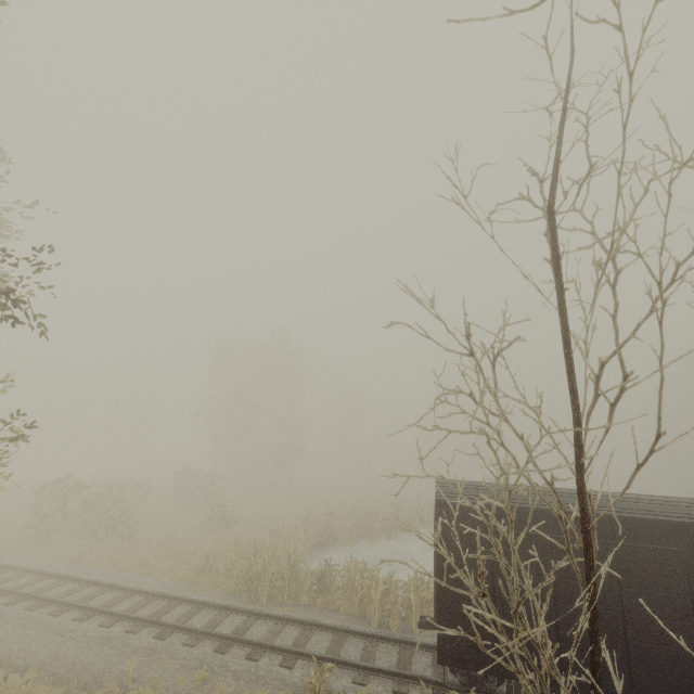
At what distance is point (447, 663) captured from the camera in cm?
820

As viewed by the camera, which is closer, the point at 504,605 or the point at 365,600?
the point at 504,605

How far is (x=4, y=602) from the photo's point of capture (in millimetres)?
12055

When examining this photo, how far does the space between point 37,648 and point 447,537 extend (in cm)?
1227

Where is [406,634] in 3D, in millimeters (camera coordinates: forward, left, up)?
(11391, -1940, -9451)

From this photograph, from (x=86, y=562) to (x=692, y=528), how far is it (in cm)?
2311

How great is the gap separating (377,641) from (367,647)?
491 millimetres

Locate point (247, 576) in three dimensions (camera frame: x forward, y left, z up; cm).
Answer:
(1366, 390, -903)

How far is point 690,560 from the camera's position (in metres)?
7.59

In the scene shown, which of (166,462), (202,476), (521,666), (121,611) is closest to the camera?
(521,666)

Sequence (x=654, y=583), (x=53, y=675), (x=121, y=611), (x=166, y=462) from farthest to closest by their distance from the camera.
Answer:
(x=166, y=462), (x=121, y=611), (x=53, y=675), (x=654, y=583)

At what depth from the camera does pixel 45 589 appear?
13.1m

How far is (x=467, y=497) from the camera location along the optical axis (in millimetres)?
9156

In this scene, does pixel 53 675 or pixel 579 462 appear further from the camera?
pixel 53 675

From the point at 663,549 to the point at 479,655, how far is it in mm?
4780

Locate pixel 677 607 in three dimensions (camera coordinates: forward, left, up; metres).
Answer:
(7.46, -7.10, -5.61)

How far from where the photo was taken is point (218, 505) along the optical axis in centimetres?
2298

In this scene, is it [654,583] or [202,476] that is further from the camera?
[202,476]

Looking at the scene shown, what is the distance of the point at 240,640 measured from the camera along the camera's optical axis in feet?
33.9
